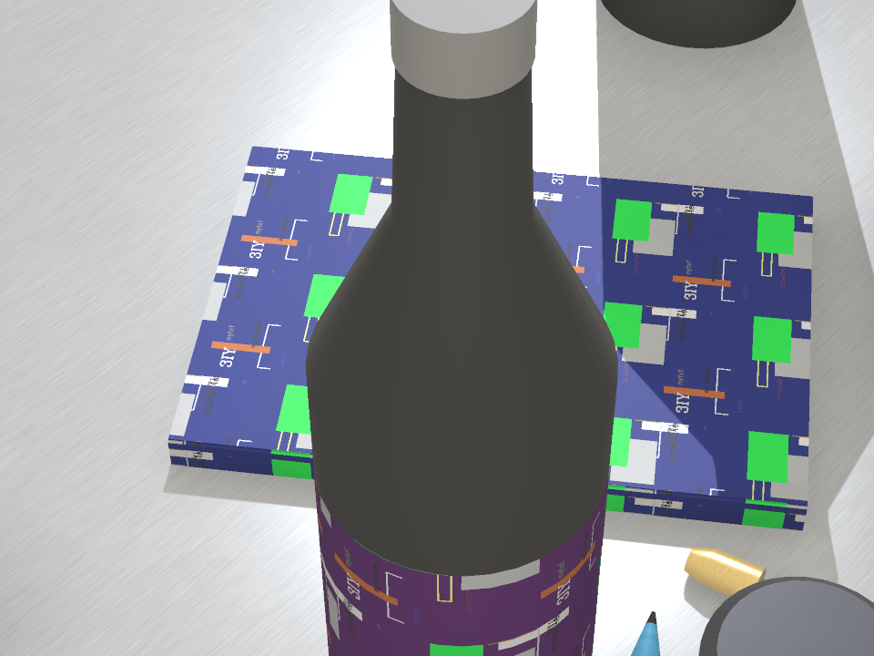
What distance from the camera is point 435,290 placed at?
0.448 m

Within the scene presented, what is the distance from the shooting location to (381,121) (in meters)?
0.826

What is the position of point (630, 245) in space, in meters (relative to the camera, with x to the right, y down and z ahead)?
(0.072, -0.031, 0.760)

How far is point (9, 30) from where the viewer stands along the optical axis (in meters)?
0.866

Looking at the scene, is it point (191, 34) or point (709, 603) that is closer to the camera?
point (709, 603)

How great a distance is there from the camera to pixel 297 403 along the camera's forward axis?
0.709m

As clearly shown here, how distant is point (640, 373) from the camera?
2.355ft

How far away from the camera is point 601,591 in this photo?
672 millimetres

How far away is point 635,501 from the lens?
0.688 meters

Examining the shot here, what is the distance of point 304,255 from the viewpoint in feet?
2.485

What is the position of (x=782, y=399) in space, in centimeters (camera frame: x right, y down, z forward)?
(12.1, 2.5, 70.9)

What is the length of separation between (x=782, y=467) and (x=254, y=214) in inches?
8.80

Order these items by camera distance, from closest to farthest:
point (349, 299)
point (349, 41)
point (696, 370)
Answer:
point (349, 299), point (696, 370), point (349, 41)

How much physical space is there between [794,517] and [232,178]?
0.871 ft

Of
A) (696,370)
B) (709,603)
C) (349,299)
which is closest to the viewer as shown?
(349,299)

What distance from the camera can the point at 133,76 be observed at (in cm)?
84.6

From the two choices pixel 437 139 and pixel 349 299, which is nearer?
pixel 437 139

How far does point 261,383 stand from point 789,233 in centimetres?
20.8

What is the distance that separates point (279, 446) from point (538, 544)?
218mm

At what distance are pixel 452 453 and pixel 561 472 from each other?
0.029 metres

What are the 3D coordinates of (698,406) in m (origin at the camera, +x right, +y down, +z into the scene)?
(0.091, 0.027, 0.707)

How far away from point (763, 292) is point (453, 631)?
0.273 meters
